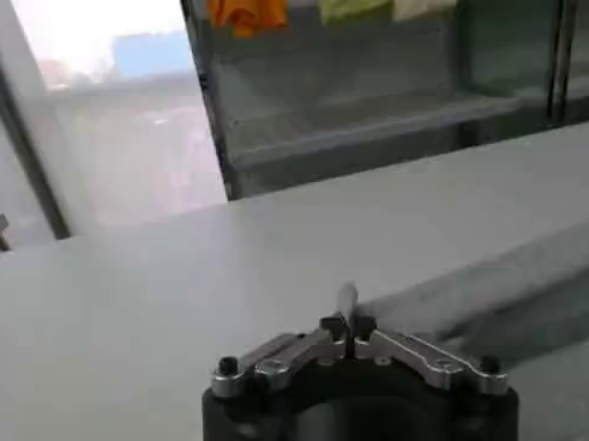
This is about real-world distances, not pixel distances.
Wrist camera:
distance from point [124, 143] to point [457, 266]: 5.0 ft
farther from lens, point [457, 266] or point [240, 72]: Point [240, 72]
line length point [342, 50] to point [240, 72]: 1.2 ft
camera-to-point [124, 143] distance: 5.2 ft
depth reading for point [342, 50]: 4.5 ft
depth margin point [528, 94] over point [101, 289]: 2.5 ft
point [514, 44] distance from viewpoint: 4.2 ft
